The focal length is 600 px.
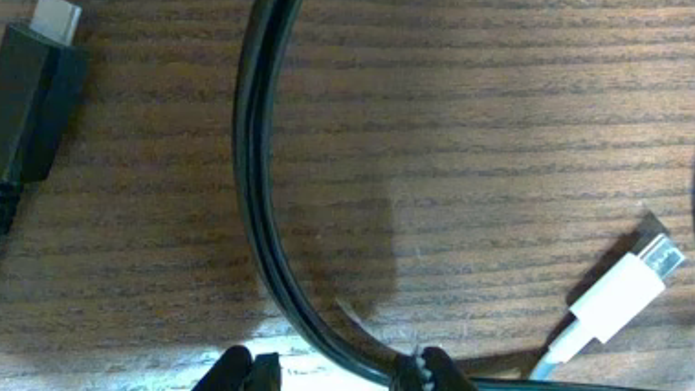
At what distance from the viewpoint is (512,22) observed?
0.341 ft

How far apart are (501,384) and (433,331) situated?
0.02 meters

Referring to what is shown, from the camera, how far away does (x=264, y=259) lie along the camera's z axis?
9.9 centimetres

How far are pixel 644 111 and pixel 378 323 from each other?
0.07m

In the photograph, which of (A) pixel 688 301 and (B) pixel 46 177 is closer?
(B) pixel 46 177

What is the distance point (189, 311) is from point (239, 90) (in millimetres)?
39

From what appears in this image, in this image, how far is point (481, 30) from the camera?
103mm

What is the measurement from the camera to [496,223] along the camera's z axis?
0.11 metres

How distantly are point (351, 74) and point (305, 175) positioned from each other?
19 mm

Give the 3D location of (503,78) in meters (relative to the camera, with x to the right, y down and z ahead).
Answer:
(0.028, -0.021, 0.106)

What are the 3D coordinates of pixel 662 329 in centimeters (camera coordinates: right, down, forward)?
(6.7, 2.8, 12.8)

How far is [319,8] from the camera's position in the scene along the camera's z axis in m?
0.10

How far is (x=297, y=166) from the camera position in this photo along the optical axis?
0.10 m

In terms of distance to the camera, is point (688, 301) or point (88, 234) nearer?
point (88, 234)

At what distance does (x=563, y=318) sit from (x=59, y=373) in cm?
9.5

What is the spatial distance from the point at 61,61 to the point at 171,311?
45 mm

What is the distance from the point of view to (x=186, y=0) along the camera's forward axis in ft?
0.30

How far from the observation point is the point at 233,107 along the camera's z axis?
95mm

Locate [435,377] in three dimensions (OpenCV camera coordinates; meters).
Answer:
(0.012, 0.025, 0.082)

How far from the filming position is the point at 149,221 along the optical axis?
0.10 meters

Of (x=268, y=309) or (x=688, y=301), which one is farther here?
(x=688, y=301)
